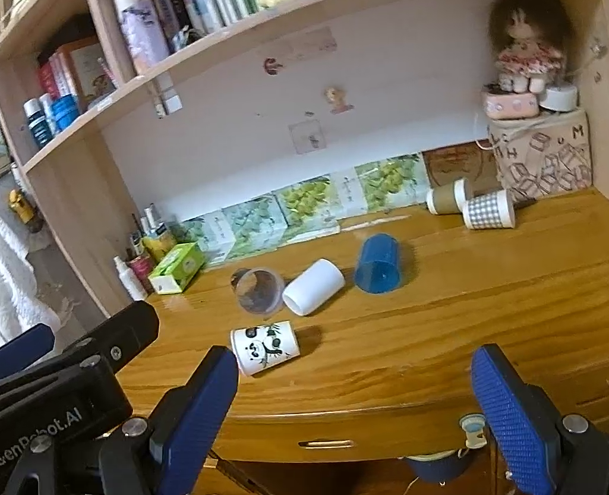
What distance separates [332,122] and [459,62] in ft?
0.983

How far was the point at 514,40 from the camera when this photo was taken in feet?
1.711

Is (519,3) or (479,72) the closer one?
(519,3)

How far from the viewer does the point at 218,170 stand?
0.874 meters

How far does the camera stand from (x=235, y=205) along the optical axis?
2.995 feet

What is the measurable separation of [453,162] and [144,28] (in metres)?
0.666

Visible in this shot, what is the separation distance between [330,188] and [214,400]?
30.15 inches

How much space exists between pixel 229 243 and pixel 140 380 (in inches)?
17.83

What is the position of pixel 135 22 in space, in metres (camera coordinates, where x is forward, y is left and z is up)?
(0.459, 0.282, 0.351)

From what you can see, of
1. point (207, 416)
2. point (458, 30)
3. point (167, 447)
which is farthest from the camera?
point (458, 30)

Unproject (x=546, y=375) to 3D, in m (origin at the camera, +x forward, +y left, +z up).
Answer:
(0.319, -0.259, -0.141)

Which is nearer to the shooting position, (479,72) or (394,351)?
(394,351)

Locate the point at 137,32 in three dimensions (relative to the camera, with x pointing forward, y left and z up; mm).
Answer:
(468, 277, 334)

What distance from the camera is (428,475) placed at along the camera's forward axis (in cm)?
84.1

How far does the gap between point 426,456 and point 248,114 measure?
0.935 meters

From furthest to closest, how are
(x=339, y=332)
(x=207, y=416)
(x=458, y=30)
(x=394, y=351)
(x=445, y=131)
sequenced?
(x=445, y=131)
(x=458, y=30)
(x=339, y=332)
(x=394, y=351)
(x=207, y=416)

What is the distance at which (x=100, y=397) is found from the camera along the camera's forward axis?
9.5 cm

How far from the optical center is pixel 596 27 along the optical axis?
1.190ft

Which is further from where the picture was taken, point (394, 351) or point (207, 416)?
point (394, 351)

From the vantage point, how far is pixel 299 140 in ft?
2.607

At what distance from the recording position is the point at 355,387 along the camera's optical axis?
0.424 metres

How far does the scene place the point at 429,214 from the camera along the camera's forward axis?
0.707 meters

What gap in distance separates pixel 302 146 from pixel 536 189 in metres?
0.501
